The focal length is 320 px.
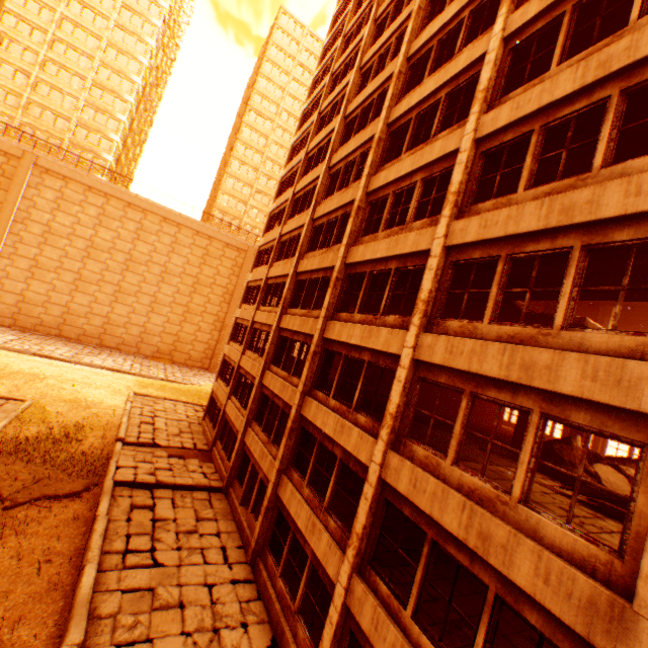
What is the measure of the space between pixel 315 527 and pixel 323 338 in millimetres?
6216

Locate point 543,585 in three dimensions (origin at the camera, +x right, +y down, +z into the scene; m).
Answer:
(3.16, 3.77, 4.66)

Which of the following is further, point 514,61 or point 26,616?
point 514,61

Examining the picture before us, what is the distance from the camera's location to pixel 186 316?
1681 inches

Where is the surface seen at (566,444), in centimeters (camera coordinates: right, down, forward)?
(860, 429, 1149)

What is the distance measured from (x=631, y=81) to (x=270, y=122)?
59.6 meters

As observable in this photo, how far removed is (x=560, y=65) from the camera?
7148 mm

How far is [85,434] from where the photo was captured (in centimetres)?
1817

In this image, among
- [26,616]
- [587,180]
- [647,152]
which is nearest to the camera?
[587,180]

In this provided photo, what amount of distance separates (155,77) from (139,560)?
7068 centimetres

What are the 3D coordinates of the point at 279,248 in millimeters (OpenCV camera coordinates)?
(-2946, -5045, 21672)

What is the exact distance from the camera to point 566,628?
4.43 m

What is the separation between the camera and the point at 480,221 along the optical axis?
760cm

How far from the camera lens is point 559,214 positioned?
6.05 metres

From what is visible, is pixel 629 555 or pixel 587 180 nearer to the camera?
pixel 629 555

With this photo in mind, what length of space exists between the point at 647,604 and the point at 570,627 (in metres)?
1.03

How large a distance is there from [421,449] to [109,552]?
10777mm

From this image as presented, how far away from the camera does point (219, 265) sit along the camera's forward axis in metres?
44.1

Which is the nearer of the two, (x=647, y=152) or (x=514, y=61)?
(x=647, y=152)

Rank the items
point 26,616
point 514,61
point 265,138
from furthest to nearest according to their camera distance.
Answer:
point 265,138 → point 514,61 → point 26,616

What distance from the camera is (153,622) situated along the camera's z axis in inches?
341

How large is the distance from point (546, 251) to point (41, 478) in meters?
19.3

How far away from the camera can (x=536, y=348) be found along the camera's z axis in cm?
570
